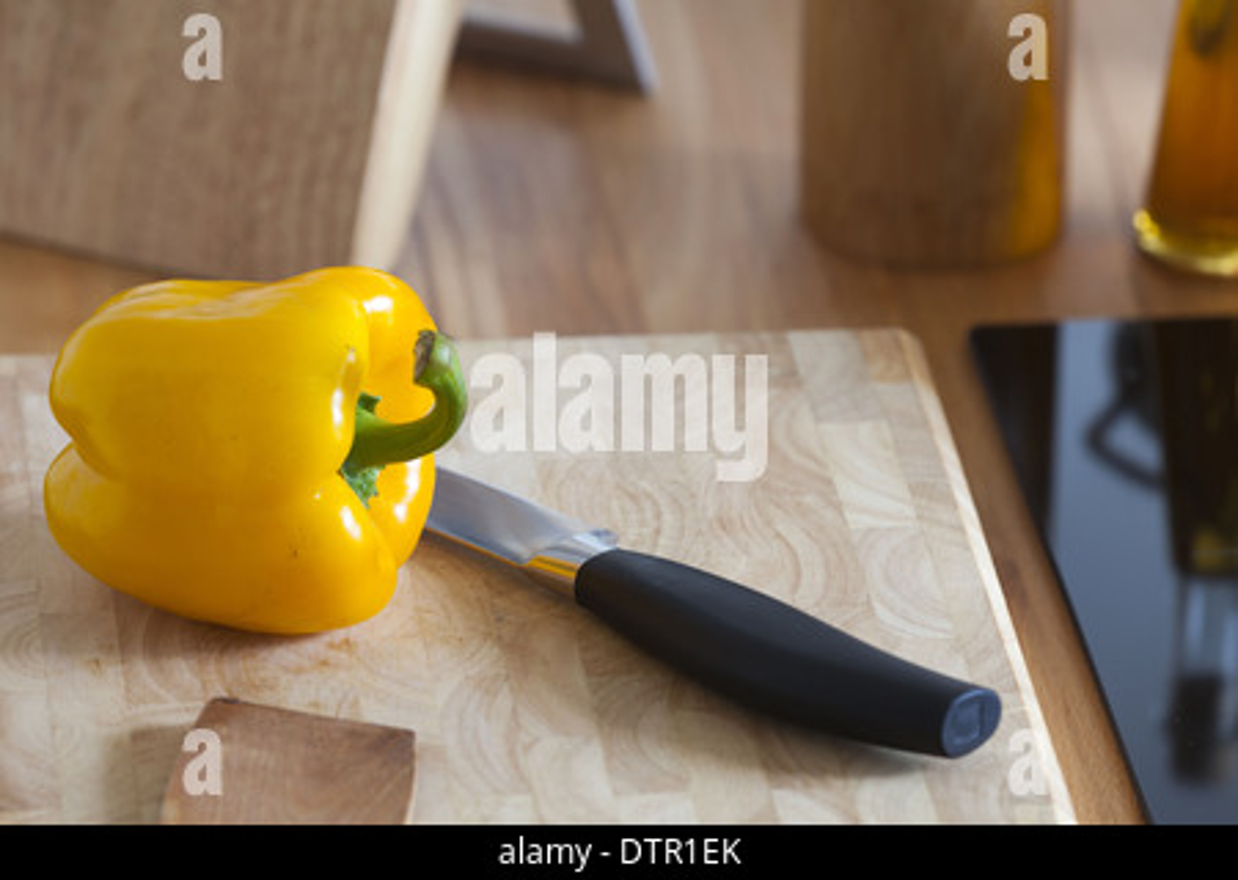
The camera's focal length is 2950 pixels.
Query: Distance of the point at x=609, y=636 from the lens, in m?
Result: ~0.730m
Query: Depth to the kitchen knife located at x=724, y=628, please. (in m)
Result: ~0.707m
Query: Distance of the green pepper stem located at x=422, y=430 from the lens, in m?
Result: ~0.717m
Query: How far does the yellow bell pepper located at x=254, y=444 lie from the point of view of this shot, in m?
Result: ~0.707m
Query: Please determine whether the point at x=625, y=738 is closer to the camera than the point at x=686, y=232. (yes/no)
Result: yes
Query: How far does the camera sit from the point at x=590, y=521, in m?
Result: ~0.776m
